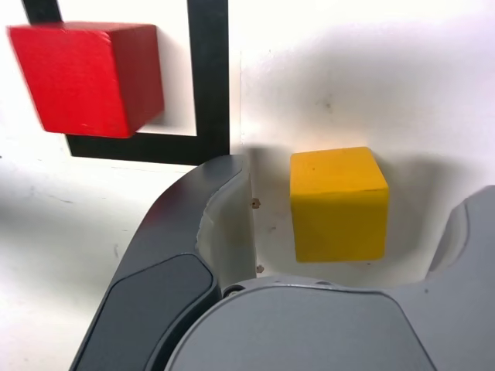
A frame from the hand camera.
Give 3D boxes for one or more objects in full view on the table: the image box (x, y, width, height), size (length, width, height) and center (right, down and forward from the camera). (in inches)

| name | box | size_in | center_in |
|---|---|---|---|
| red cube | [9, 22, 155, 116] | [1.6, 1.5, 1.6] | [-2.5, -1.9, 5.1] |
| yellow cube | [290, 147, 99, 115] | [1.5, 1.5, 1.8] | [1.6, 0.3, 5.8] |

